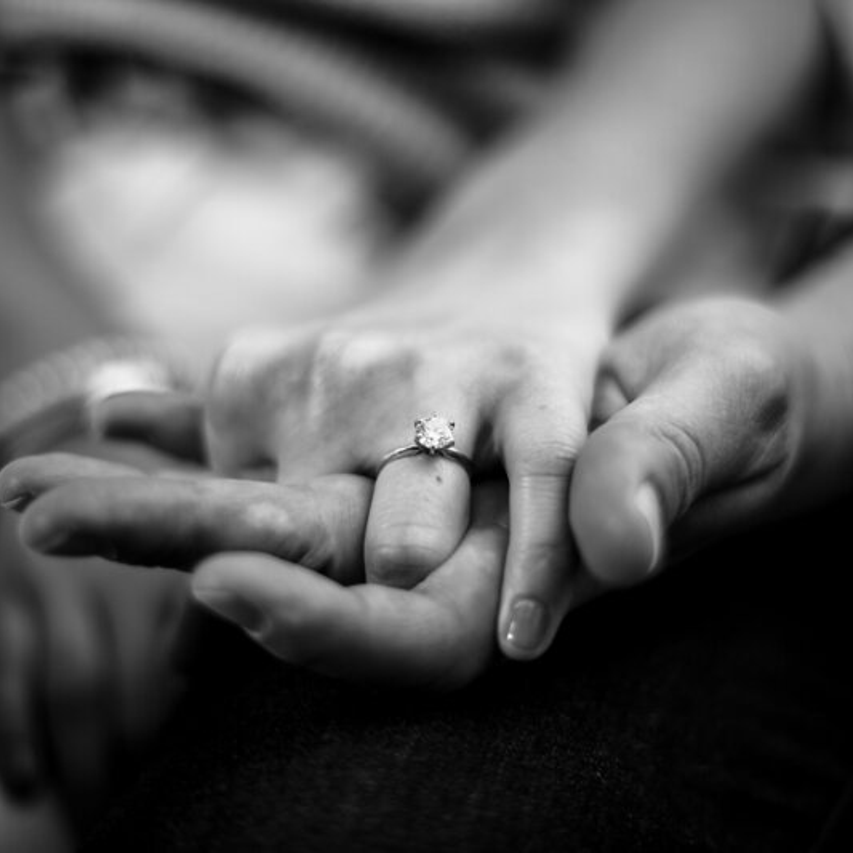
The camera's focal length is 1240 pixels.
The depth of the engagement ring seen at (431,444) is 31 cm.
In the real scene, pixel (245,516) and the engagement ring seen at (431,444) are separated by 5 cm, point to point.
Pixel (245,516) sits 28 cm from the camera.
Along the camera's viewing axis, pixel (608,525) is 26 cm out.
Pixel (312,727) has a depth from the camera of 29 cm.
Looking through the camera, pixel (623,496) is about 26 cm away.
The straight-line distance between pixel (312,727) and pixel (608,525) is 9 cm.
